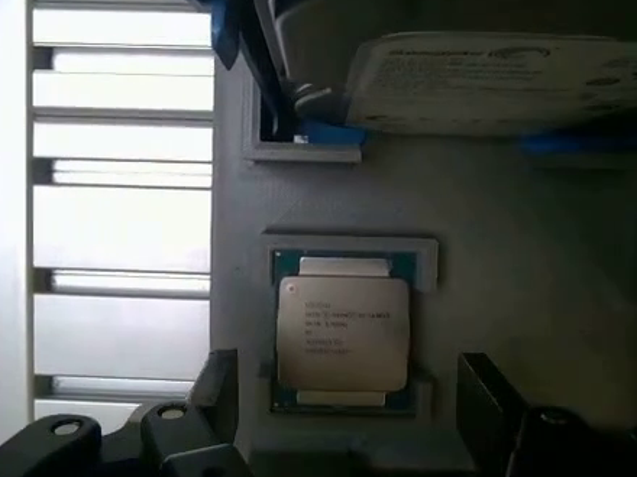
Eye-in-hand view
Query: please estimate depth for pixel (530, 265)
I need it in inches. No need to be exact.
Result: about 8 inches
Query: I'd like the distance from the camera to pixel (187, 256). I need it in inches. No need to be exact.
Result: about 8 inches
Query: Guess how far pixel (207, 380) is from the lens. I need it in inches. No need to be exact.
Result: about 5 inches
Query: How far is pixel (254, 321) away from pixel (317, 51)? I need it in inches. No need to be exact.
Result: about 5 inches
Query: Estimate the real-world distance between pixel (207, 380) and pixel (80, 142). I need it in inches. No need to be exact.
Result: about 4 inches
